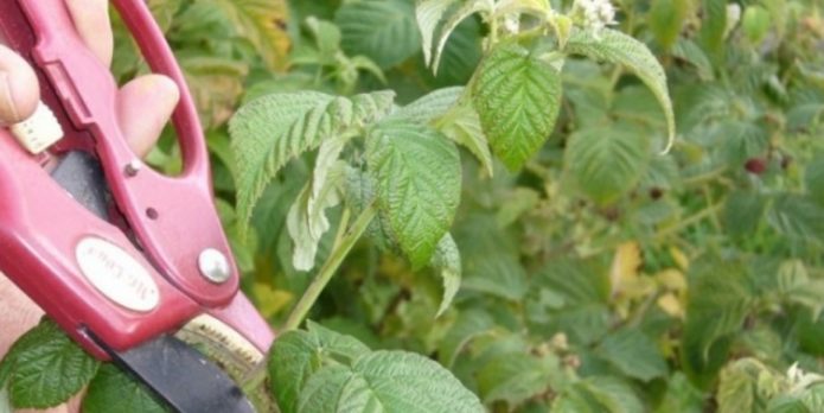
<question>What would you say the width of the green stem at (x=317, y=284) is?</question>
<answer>0.004 m.</answer>
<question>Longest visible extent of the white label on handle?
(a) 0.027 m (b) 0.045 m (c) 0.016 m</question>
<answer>a</answer>
